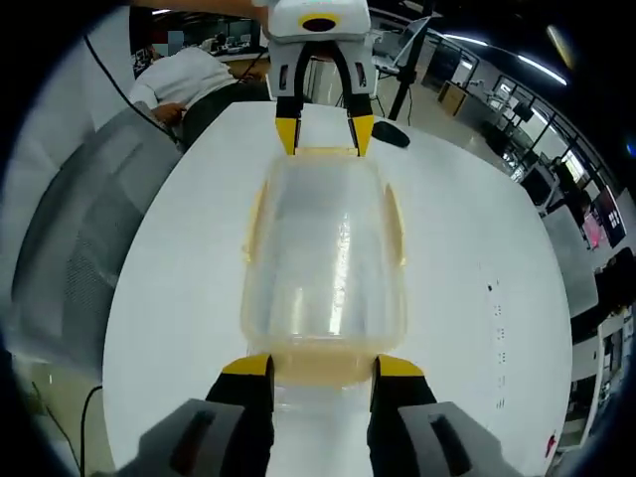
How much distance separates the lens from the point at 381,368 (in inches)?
3.57

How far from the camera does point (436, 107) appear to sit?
9.764ft

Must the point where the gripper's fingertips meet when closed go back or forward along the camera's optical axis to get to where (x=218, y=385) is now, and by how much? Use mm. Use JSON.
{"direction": "back", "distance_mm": 58}

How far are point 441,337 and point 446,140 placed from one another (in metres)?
2.966

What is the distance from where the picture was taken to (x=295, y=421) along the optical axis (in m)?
0.165

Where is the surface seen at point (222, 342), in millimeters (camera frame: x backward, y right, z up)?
(-194, -104, -96)

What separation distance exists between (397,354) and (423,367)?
4.3 cm

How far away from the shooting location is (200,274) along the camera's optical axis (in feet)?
0.736

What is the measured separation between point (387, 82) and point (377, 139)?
12.377ft

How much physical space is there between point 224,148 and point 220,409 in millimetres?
417

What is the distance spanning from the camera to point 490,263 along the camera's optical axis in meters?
0.302

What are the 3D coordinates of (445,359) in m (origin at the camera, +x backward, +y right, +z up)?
(-0.214, 0.167, -0.140)

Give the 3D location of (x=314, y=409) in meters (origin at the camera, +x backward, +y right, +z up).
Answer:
(-0.174, -0.005, -0.164)

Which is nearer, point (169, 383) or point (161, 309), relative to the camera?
point (169, 383)

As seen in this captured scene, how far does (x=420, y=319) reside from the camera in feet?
0.775

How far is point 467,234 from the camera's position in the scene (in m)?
0.324

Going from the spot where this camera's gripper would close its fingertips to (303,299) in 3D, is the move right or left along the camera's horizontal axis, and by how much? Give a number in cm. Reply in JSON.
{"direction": "left", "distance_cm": 2.5}

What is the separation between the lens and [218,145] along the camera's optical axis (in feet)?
1.132

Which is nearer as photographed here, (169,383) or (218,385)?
(218,385)

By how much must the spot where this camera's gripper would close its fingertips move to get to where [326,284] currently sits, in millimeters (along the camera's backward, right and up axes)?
(-64, -4, 26)

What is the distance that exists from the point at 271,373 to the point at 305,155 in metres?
0.190

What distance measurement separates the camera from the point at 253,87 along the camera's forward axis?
0.693 m

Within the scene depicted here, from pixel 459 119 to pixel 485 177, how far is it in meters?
4.356

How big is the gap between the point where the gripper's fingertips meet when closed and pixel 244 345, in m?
0.121

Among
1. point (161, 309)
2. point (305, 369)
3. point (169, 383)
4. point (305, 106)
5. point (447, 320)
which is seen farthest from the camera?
point (305, 106)

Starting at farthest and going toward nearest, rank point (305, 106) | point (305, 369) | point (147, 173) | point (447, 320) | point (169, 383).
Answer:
point (305, 106), point (147, 173), point (447, 320), point (169, 383), point (305, 369)

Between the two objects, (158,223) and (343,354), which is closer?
(343,354)
